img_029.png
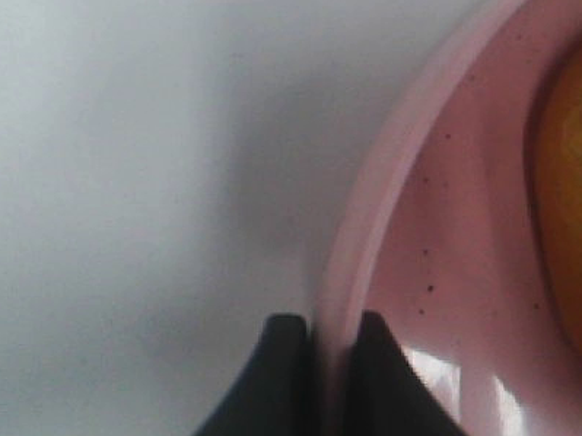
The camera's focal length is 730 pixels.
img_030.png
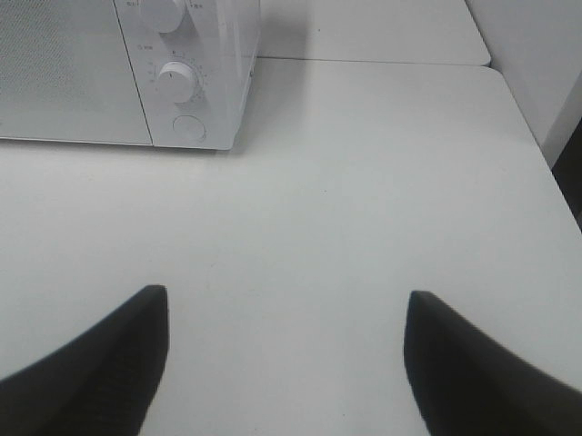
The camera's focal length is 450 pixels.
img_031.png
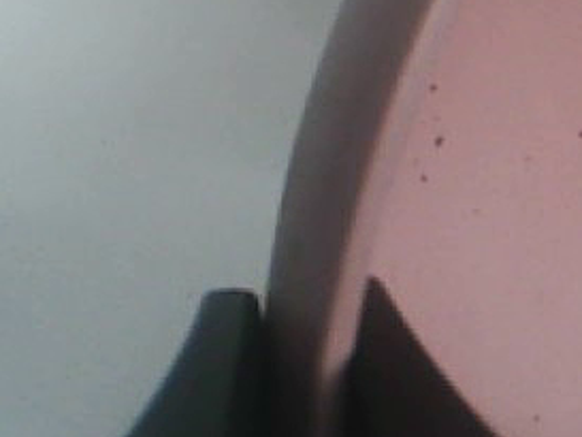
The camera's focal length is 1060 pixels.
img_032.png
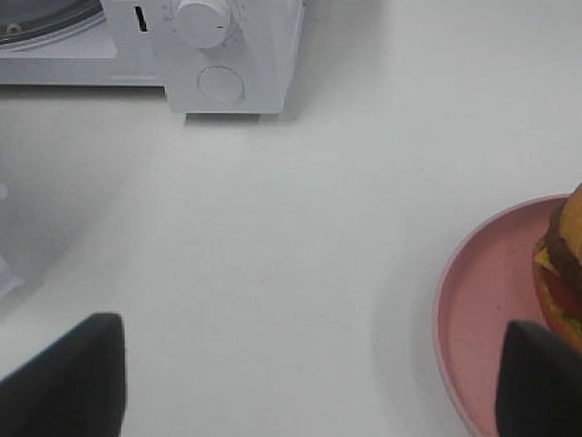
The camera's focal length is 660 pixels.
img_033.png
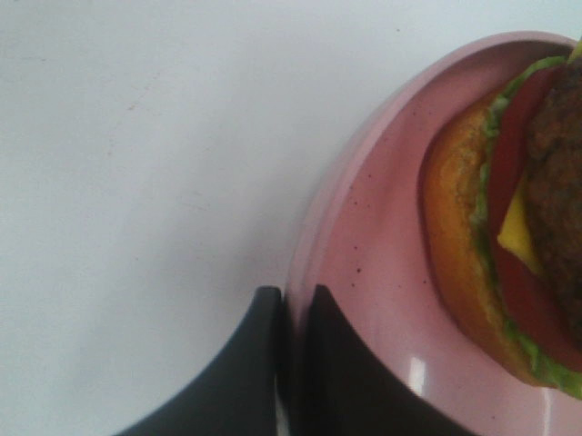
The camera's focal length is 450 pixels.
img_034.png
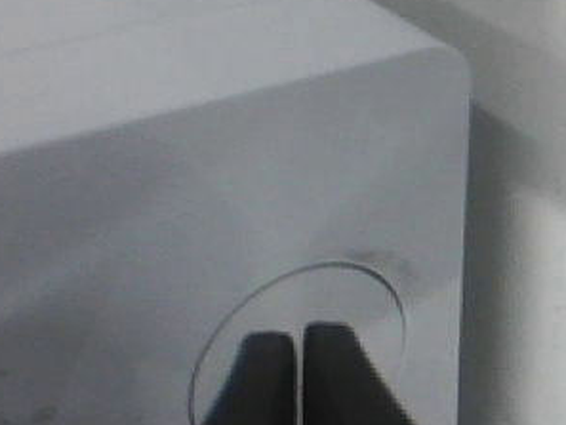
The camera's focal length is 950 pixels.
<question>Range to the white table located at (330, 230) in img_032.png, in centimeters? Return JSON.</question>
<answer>{"value_cm": 45.8}</answer>
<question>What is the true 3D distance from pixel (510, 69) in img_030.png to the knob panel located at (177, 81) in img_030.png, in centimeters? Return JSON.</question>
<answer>{"value_cm": 47.1}</answer>
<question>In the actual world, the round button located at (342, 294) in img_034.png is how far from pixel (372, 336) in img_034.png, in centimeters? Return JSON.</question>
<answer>{"value_cm": 1.0}</answer>
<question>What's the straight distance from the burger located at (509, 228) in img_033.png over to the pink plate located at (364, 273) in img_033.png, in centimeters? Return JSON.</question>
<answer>{"value_cm": 4.8}</answer>
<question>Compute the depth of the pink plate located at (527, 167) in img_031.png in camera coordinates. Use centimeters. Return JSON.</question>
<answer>{"value_cm": 13.3}</answer>
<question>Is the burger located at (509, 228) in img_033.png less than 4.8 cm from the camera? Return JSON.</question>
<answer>{"value": false}</answer>
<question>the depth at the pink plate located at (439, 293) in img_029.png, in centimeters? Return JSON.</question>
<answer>{"value_cm": 14.0}</answer>
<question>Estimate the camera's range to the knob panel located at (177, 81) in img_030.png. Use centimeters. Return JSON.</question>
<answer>{"value_cm": 44.6}</answer>
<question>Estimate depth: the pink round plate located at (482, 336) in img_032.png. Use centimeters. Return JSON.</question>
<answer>{"value_cm": 38.5}</answer>
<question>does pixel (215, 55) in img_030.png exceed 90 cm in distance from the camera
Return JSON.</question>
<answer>{"value": false}</answer>
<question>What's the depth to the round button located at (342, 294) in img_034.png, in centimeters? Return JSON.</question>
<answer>{"value_cm": 13.5}</answer>
